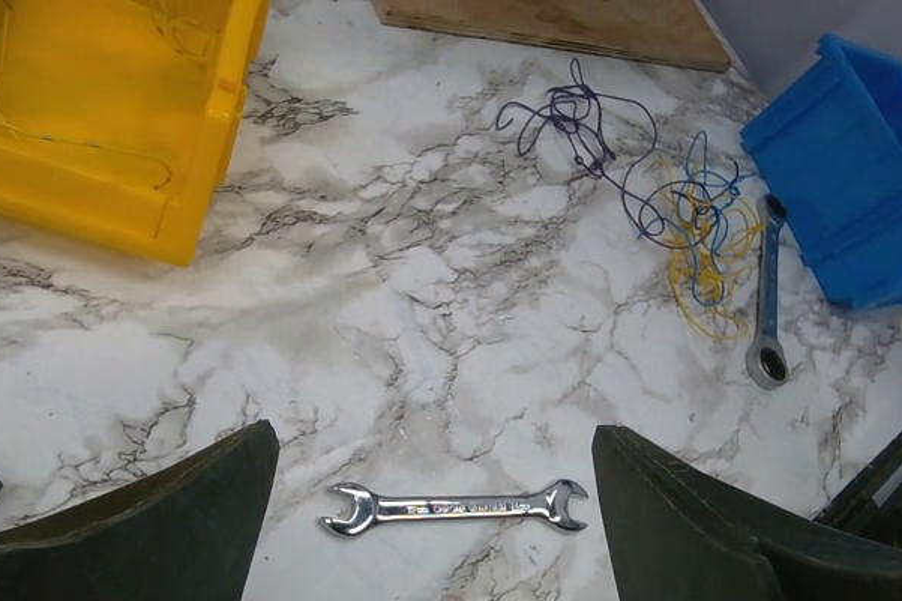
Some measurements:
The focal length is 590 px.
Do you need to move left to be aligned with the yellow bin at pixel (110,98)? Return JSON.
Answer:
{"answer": true}
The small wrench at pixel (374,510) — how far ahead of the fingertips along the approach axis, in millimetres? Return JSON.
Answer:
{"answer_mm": 44}
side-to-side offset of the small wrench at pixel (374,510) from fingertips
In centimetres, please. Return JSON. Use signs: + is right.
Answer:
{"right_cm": -3.5}
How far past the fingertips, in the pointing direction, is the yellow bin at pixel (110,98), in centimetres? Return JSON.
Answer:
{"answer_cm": 21.0}
